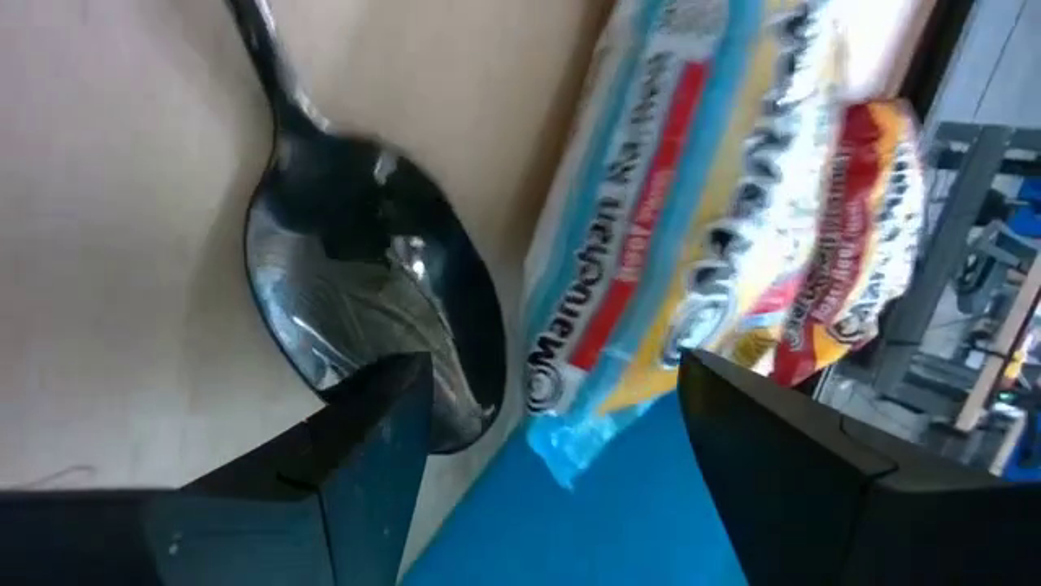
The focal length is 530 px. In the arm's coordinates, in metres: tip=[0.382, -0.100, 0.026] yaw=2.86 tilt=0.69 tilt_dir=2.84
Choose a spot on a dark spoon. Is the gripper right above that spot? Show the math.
Dark spoon: at (374, 310)
Going straight down, the gripper lands at: (515, 351)
Gap right in the picture ≈ -0.028 m
Gap up in the picture ≈ 0.015 m
Picture right, in the arm's axes = (cos(yaw), sin(yaw)) = (cos(2.86), sin(2.86)) = (-0.961, 0.278)
Picture up, in the arm's axes = (-sin(yaw), cos(yaw)) = (-0.278, -0.961)
Move = gap right · picture right + gap up · picture up = -0.028 · (-0.961, 0.278) + 0.015 · (-0.278, -0.961) = (0.023, -0.022) m
Target = tip + move = (0.382, -0.100) + (0.023, -0.022) = (0.405, -0.122) m
Distance to move = √(0.023² + (-0.022)²) = 0.032 m
Lined up (within 0.02 m)? 0.032 ≥ 0.02, so no
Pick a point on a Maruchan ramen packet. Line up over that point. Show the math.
Maruchan ramen packet: at (653, 279)
Going straight down, the gripper lands at: (515, 351)
Gap right in the picture ≈ 0.021 m
Gap up in the picture ≈ 0.018 m
Picture right, in the arm's axes = (cos(yaw), sin(yaw)) = (cos(2.86), sin(2.86)) = (-0.961, 0.278)
Picture up, in the arm's axes = (-sin(yaw), cos(yaw)) = (-0.278, -0.961)
Move = gap right · picture right + gap up · picture up = 0.021 · (-0.961, 0.278) + 0.018 · (-0.278, -0.961) = (-0.025, -0.011) m
Target = tip + move = (0.382, -0.100) + (-0.025, -0.011) = (0.357, -0.111) m
Distance to move = √((-0.025)² + (-0.011)²) = 0.027 m
Lined up before moving (within 0.02 m)? 0.027 ≥ 0.02, so no
